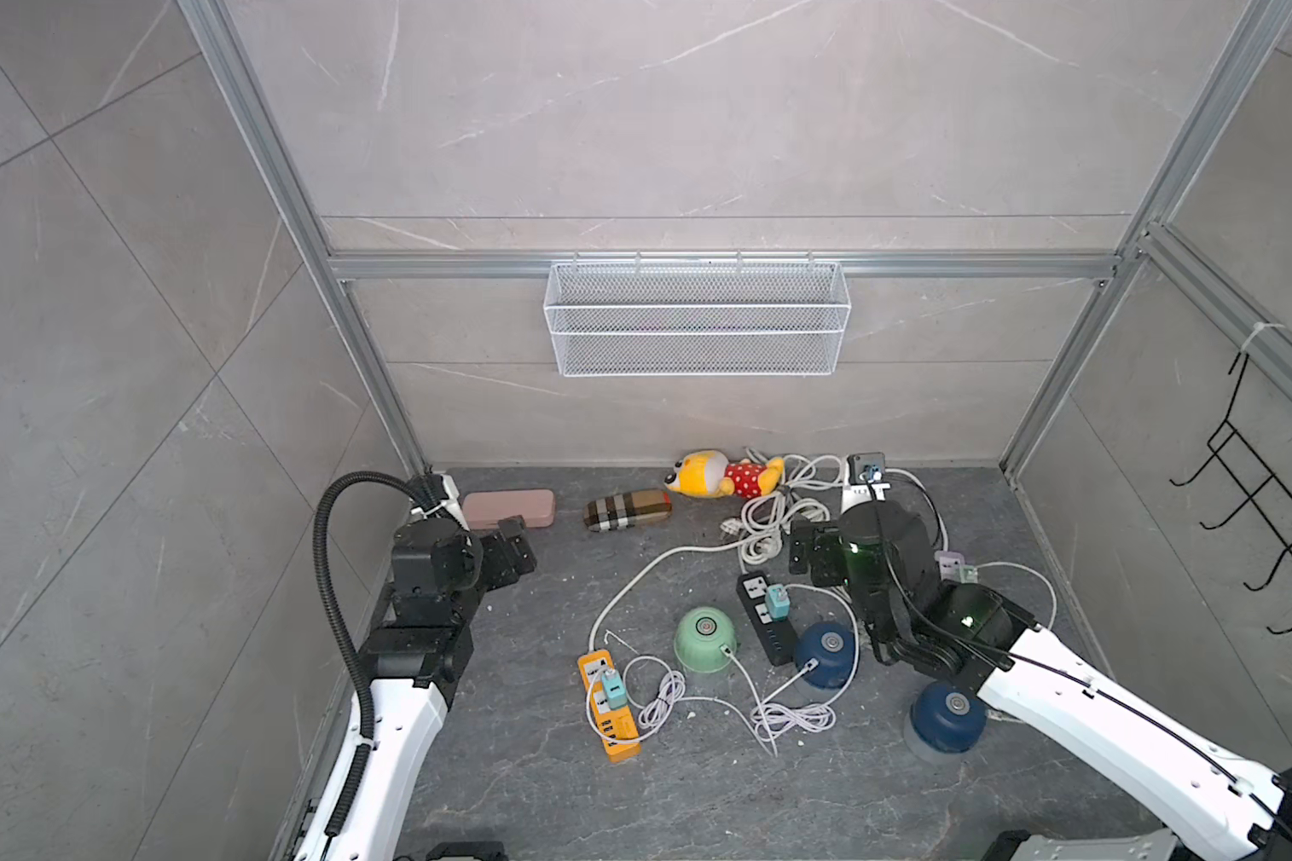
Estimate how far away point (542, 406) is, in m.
1.15
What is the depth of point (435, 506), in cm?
63.8
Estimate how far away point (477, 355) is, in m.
1.08
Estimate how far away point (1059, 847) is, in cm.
61.0
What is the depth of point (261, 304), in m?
0.81
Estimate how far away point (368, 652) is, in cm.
53.1
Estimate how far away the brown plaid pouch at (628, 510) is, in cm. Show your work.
Edge pixels: (584, 519), (671, 502)
Physical size ≈ 16.1 cm
Apparent size = √((671 − 584)² + (519 − 502)²) = 89 px
Focal length ≈ 620 px
Distance = focal length × physical size / apparent size = 620 × 16.1 / 89 = 112.2 cm
